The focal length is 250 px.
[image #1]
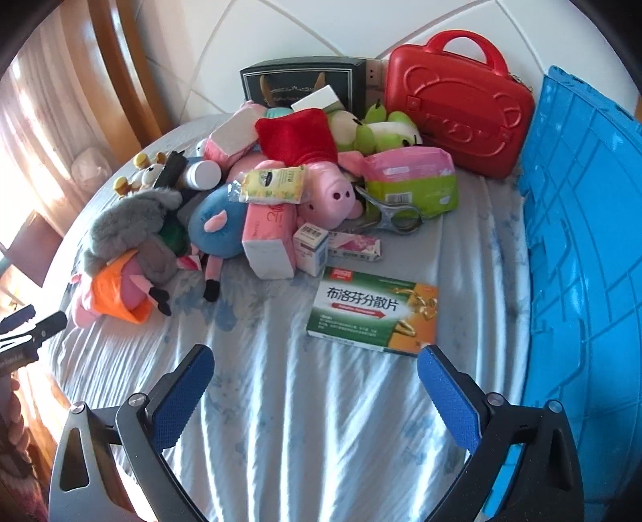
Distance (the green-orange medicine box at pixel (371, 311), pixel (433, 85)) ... 0.396m.
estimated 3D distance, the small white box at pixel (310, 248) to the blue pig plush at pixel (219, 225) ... 0.108m.
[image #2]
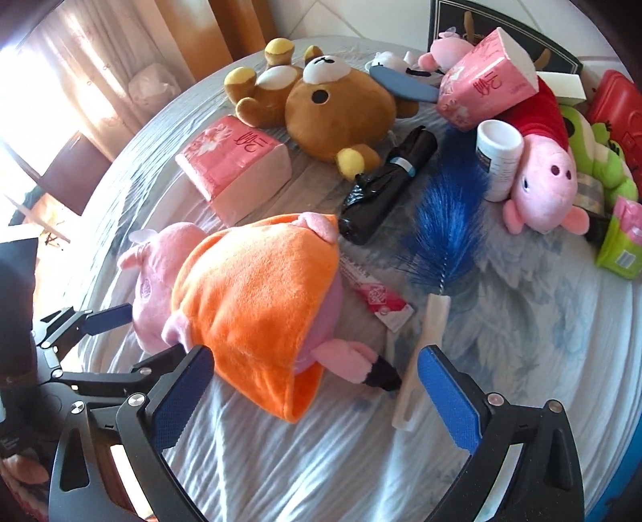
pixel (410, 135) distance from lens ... 0.203m.
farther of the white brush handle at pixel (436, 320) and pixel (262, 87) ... Pixel (262, 87).
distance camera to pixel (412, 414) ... 0.140m.
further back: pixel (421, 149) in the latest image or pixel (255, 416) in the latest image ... Pixel (421, 149) in the latest image.
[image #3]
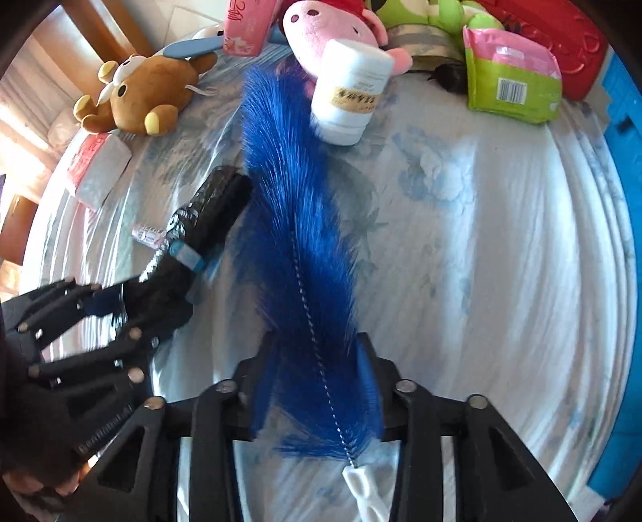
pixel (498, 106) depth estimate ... 0.153m.
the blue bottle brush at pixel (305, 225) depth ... 0.133m.
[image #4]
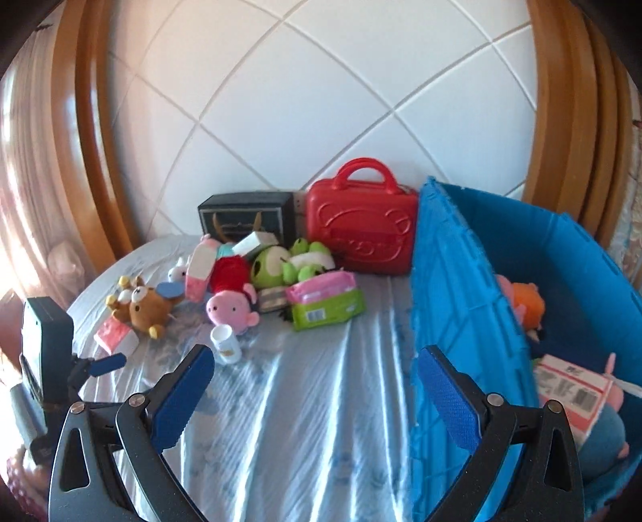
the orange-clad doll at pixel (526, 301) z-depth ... 0.395m.
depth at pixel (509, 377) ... 0.109m.
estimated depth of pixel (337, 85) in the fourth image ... 0.510m.
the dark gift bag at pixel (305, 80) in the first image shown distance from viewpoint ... 0.404m.
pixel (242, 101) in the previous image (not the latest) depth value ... 0.190m.
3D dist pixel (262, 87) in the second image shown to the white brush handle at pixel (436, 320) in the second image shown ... 0.265m.
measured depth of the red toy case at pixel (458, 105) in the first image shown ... 0.306m.
